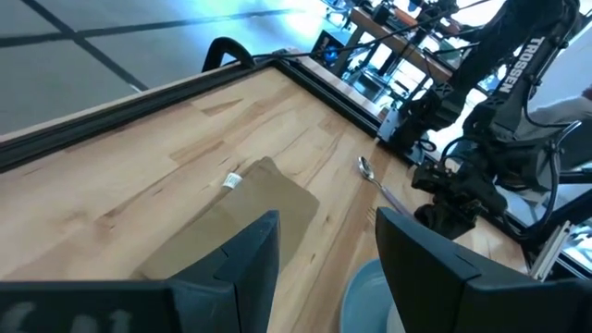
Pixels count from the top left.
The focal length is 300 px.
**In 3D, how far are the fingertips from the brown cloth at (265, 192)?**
31 centimetres

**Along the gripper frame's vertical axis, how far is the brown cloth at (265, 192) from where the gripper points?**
11 centimetres down

